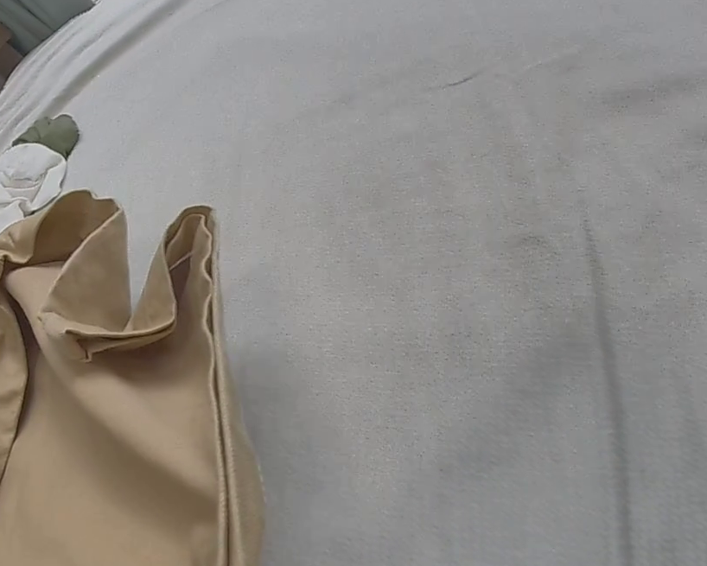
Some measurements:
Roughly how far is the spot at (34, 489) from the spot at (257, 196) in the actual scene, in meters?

Best guess: 0.183 meters.

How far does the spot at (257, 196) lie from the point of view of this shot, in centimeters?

It's 23.6 centimeters away.

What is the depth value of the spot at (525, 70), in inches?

The depth is 8.5 inches.

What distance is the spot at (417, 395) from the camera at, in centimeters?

Roughly 14.7 centimeters from the viewpoint.

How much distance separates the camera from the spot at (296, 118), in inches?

About 10.4 inches.

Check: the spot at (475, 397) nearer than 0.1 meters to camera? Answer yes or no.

no

